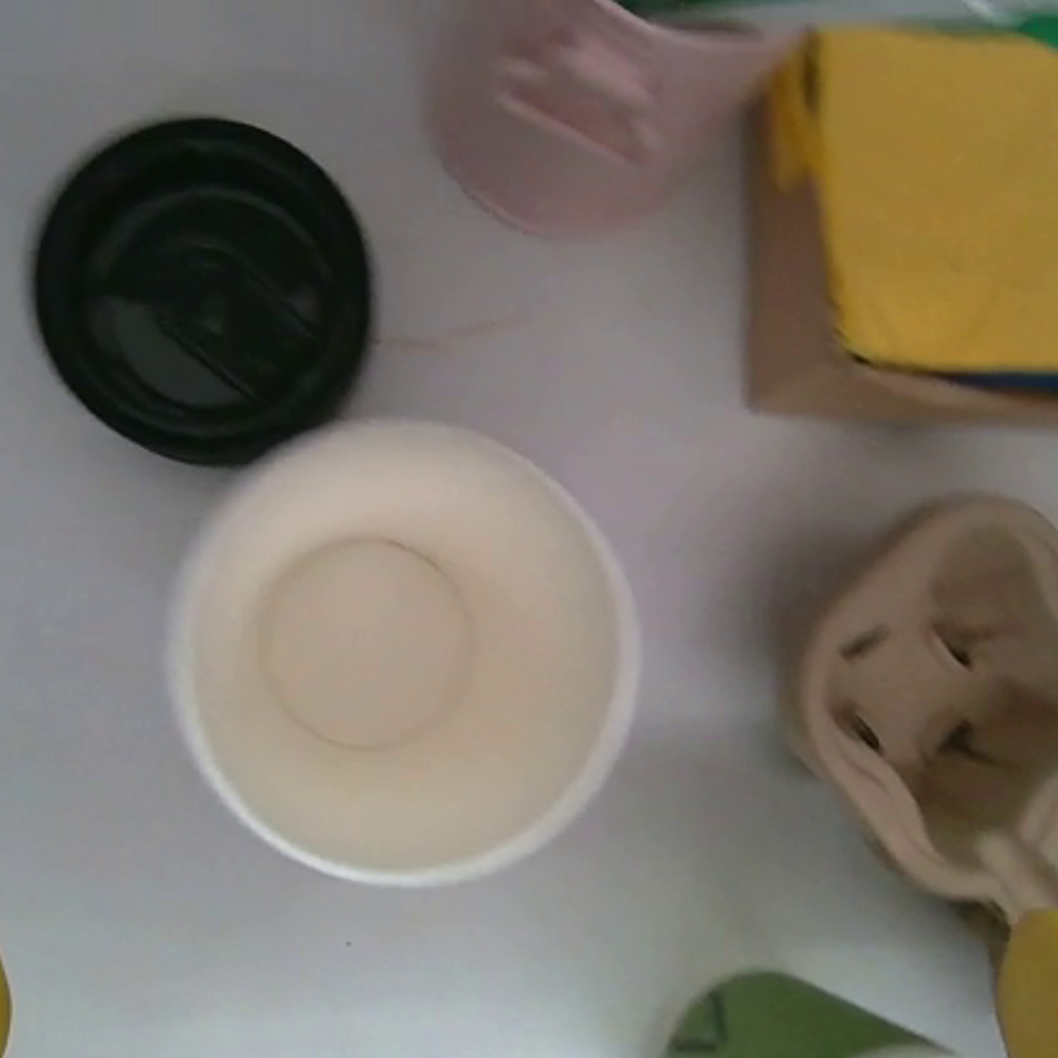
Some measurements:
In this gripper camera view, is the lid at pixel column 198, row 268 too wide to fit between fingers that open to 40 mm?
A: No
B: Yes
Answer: B
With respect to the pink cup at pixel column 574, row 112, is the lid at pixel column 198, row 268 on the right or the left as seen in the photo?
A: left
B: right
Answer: A
